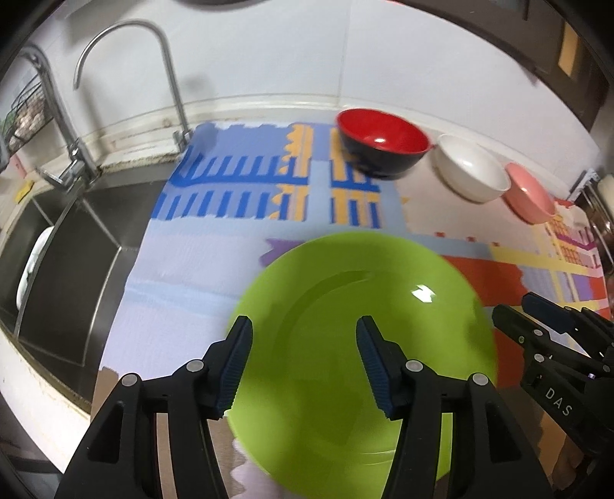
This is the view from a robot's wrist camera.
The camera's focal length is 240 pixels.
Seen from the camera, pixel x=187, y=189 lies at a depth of 0.261 meters.
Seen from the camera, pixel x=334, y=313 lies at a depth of 0.176 meters.
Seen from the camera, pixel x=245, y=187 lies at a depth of 0.260 meters.
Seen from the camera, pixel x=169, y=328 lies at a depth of 0.172 meters.
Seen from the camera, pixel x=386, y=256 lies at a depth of 0.192 meters.
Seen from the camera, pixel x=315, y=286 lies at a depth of 0.180 meters.
